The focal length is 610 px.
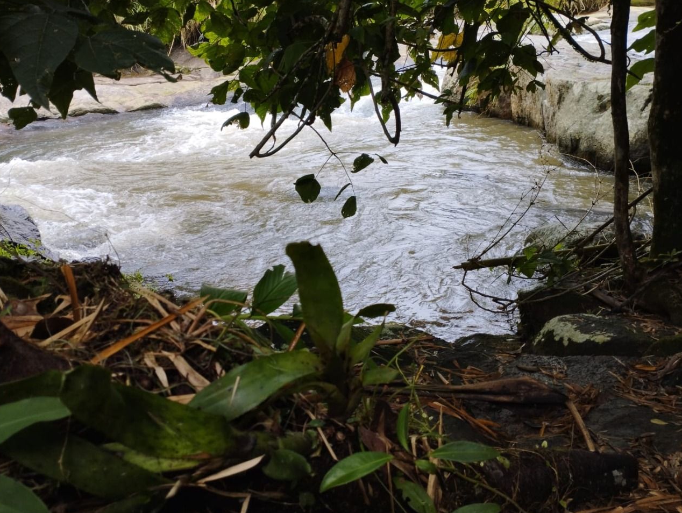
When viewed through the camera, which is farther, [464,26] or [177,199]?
[177,199]

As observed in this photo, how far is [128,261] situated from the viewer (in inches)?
225

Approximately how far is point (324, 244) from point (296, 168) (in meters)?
2.91

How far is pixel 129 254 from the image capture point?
232 inches

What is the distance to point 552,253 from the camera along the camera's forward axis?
10.2ft

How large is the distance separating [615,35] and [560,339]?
128 cm

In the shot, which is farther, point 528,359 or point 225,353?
point 528,359

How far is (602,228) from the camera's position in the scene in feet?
11.5

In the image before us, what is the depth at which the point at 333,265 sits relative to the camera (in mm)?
5376

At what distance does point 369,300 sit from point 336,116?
7.52 meters

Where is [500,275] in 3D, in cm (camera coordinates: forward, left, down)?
(488, -126, 15)

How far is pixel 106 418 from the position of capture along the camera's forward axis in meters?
0.72

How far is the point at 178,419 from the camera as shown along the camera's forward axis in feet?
2.55

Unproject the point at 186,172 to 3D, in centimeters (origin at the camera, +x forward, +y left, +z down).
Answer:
(873, 223, -121)

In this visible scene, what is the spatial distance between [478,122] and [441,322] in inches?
291

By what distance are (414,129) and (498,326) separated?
22.3ft

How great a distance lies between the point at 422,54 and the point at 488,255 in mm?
2841

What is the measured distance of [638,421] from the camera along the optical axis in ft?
5.36

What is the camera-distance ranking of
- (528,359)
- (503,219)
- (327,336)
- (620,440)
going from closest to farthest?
(327,336), (620,440), (528,359), (503,219)

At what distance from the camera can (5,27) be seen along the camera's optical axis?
34.8 inches

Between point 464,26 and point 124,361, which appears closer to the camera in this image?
point 124,361

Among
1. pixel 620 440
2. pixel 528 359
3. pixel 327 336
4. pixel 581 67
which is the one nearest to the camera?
pixel 327 336

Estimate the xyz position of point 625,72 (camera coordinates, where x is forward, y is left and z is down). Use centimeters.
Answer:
(256, -118, -77)
